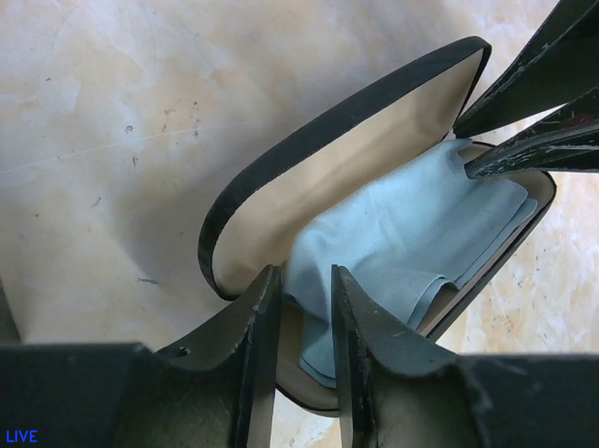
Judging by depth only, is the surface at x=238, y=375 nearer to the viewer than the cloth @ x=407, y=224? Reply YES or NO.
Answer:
YES
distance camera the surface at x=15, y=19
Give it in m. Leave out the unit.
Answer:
0.13
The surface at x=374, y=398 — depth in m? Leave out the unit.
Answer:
0.06
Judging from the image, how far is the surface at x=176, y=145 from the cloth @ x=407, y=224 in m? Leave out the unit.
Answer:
0.10
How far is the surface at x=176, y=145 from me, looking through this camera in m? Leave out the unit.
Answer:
0.16
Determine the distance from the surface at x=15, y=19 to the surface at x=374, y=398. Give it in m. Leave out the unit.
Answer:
0.16
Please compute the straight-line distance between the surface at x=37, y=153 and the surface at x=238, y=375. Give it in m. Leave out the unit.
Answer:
0.11
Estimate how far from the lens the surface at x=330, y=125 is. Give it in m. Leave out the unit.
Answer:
0.13
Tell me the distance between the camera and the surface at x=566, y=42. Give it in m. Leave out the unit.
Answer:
0.15
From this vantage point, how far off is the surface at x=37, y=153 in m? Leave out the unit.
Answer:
0.14
